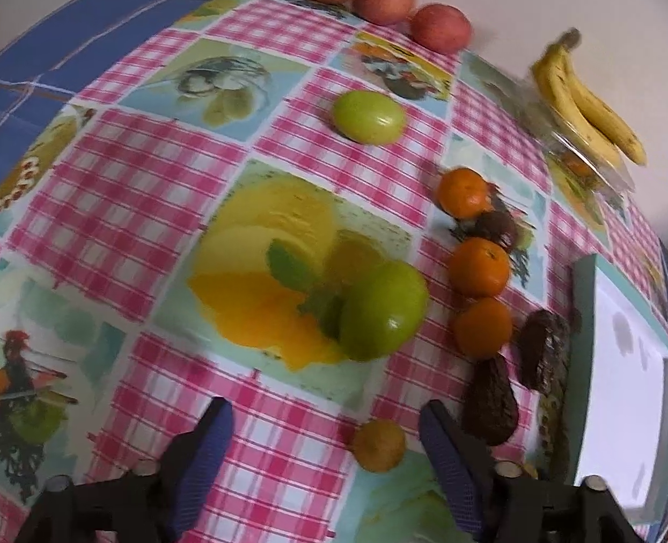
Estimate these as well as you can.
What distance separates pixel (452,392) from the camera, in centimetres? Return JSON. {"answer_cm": 17}
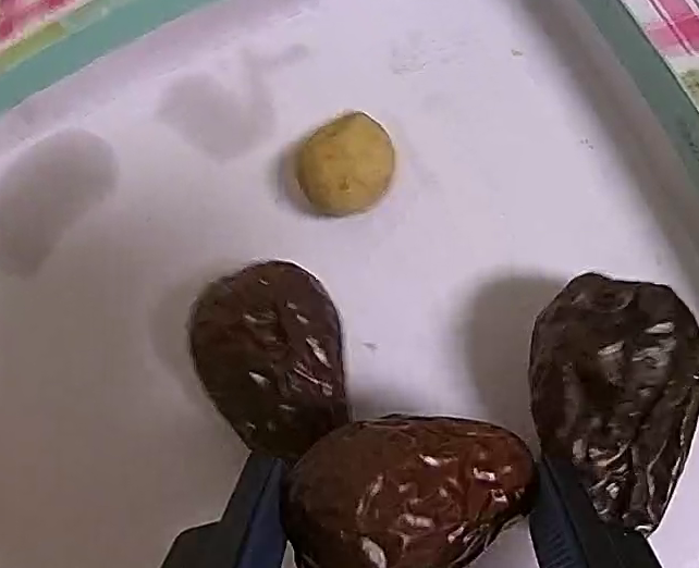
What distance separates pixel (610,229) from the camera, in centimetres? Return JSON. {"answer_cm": 15}
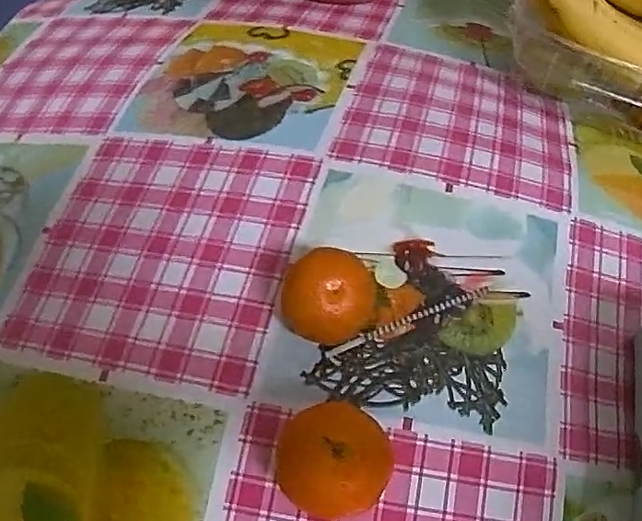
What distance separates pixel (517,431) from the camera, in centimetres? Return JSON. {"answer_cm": 20}
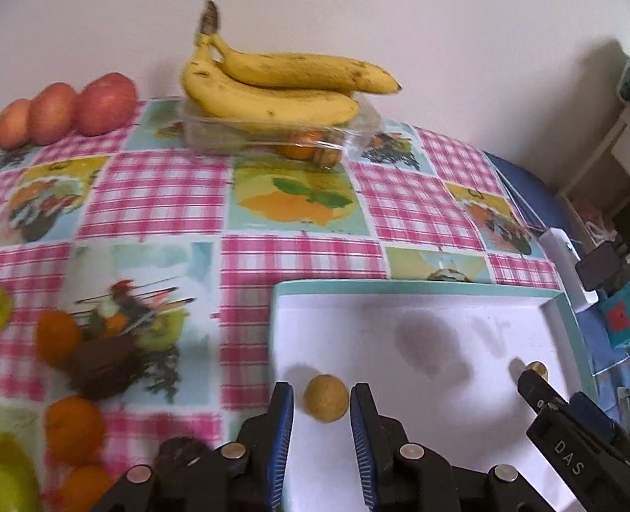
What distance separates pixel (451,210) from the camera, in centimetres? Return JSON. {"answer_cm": 31}
